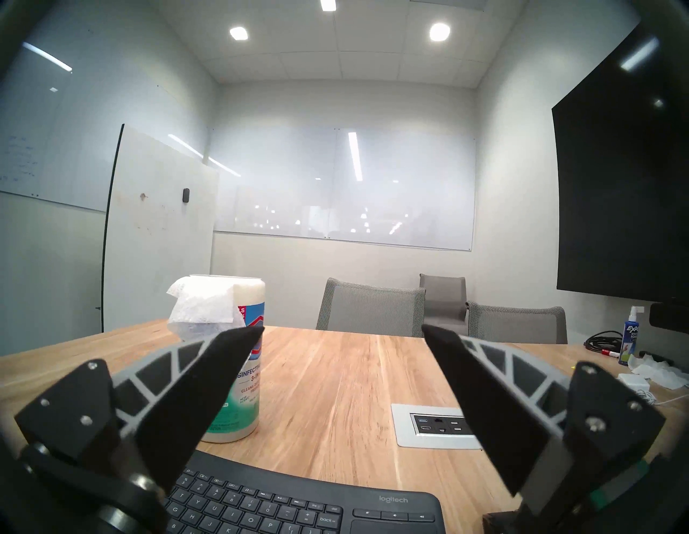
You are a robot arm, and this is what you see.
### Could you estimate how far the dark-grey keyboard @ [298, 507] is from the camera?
Approx. 20.4 centimeters.

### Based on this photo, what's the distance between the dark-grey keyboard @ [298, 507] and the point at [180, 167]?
Approx. 253.0 centimeters.

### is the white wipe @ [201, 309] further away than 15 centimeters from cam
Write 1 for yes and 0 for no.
1

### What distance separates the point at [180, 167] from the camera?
Approx. 209.6 centimeters.

